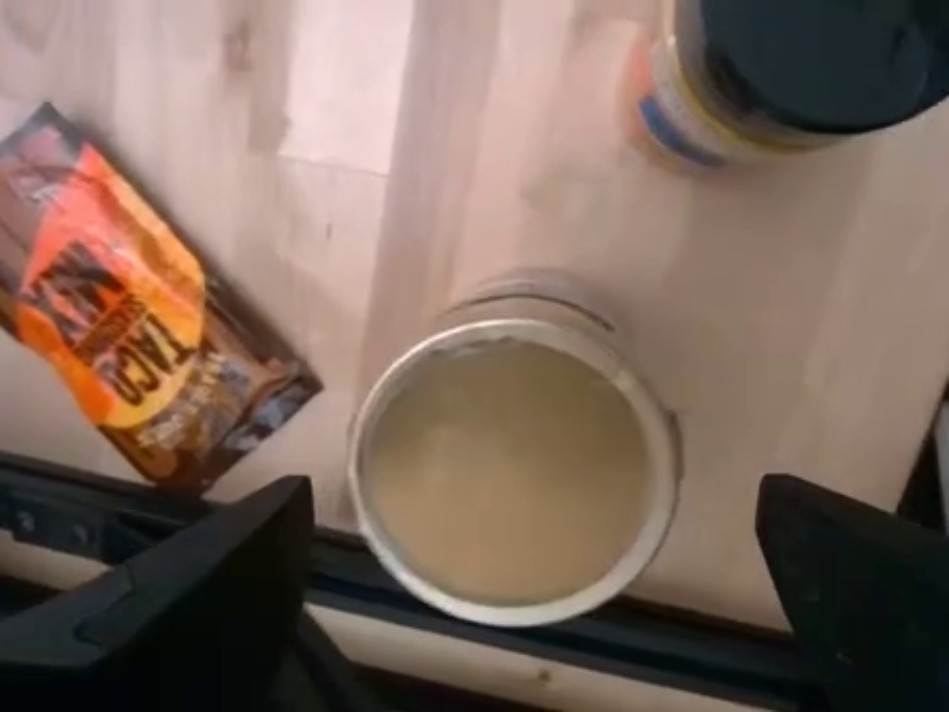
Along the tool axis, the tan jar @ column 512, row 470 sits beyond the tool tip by 1.3 centimetres.
